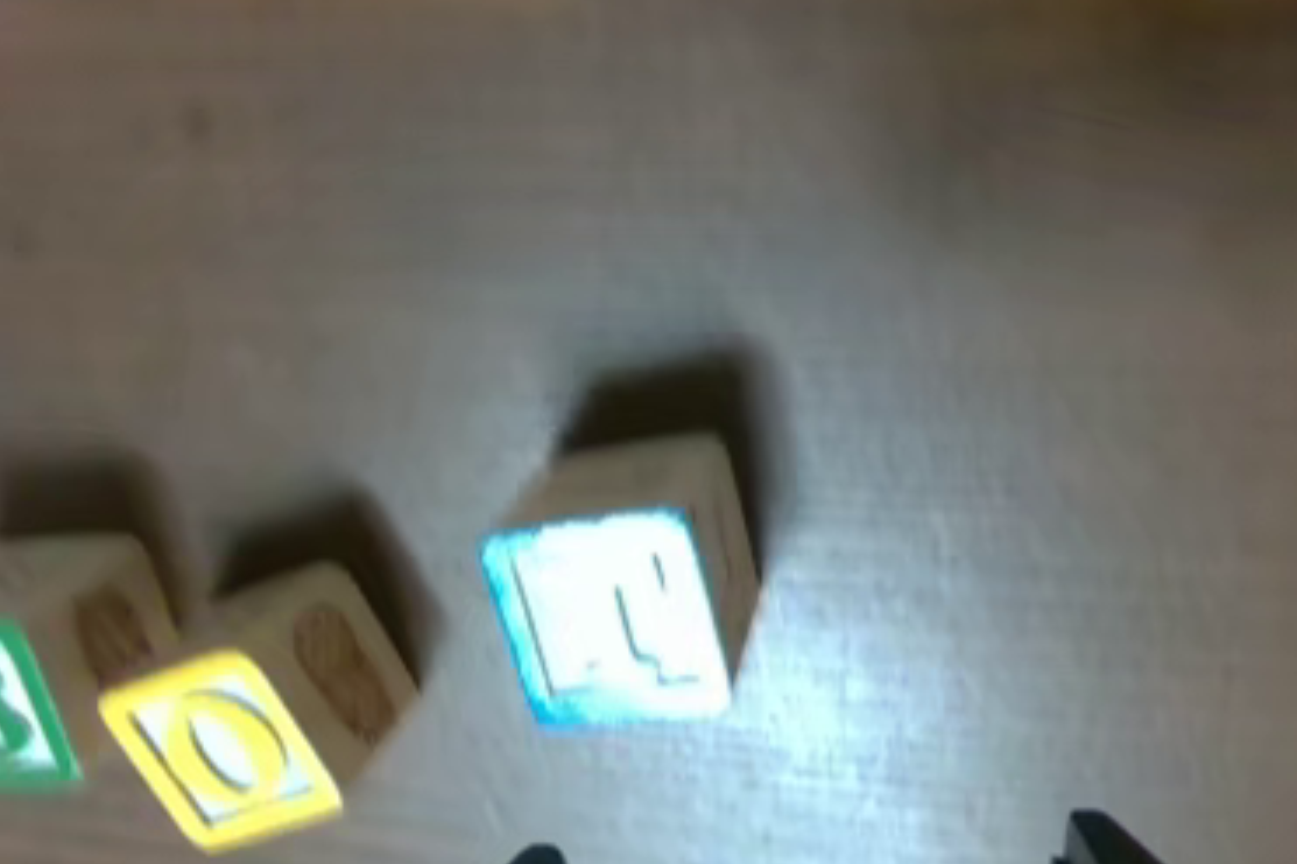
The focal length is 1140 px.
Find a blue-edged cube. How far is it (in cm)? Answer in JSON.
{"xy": [624, 568], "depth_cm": 15.2}
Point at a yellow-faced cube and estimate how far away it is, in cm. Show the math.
Pixel: (249, 725)
Edge pixels: (208, 623), (340, 808)
Size in the image = √((340 − 208)² + (808 − 623)²) = 227 px
Actual size ≈ 3.5 cm
Depth = focal length × actual size ÷ size in the image = 1140 × 3.5 ÷ 227 = 17.6 cm
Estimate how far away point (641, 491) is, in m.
0.158
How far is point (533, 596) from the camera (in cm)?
15.5
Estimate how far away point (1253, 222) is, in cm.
15.7
